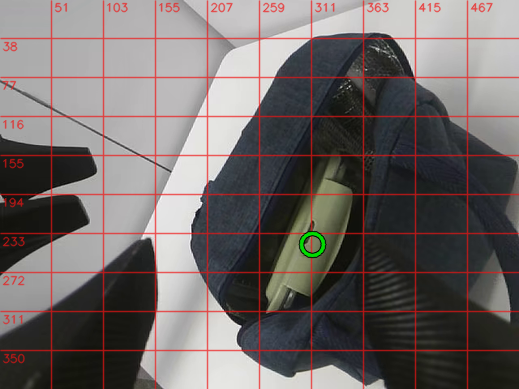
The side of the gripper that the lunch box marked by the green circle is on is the right.
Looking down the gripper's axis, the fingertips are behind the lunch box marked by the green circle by 150 millimeters.
